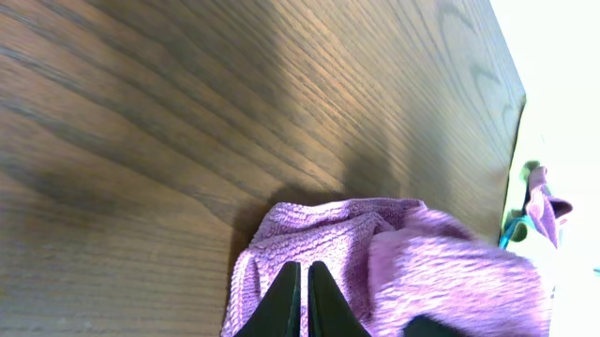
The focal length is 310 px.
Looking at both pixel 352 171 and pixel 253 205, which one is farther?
pixel 352 171

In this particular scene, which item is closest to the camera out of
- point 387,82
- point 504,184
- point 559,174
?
point 387,82

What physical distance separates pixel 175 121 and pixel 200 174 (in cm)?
2.6

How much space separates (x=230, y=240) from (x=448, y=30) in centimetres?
29.4

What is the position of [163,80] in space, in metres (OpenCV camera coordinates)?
(-0.057, -0.036, 0.124)

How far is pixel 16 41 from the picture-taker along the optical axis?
94 mm

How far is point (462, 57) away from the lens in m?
0.33

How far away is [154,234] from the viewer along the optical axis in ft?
0.41

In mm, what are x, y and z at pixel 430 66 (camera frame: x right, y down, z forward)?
(119, -95, 281)

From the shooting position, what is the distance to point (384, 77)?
232 mm

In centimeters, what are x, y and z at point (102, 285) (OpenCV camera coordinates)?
(-7.6, 4.4, 11.5)

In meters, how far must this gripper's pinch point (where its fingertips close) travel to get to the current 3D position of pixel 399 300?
0.07

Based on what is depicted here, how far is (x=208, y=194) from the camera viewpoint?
0.14 m

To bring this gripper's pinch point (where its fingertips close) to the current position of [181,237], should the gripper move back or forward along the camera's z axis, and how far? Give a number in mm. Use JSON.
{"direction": "forward", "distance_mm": 39}

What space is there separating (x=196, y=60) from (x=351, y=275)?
0.13 m

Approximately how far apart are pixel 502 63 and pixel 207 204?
1.546 feet

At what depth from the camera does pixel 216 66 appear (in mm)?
139

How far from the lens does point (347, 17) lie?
198 mm

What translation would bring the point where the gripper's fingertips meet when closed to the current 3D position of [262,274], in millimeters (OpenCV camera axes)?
(-18, 16, 49)

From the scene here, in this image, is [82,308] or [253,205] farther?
[253,205]

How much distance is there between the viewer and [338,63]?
195mm

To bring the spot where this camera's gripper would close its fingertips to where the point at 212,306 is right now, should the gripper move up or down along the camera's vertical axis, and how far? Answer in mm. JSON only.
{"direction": "down", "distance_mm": 33}

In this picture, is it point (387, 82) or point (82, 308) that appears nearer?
point (82, 308)

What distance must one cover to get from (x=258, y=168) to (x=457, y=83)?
0.878 ft

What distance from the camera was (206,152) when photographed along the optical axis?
0.458ft

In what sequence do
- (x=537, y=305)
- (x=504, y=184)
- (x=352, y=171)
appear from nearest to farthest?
1. (x=537, y=305)
2. (x=352, y=171)
3. (x=504, y=184)

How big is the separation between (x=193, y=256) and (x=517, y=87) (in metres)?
0.57
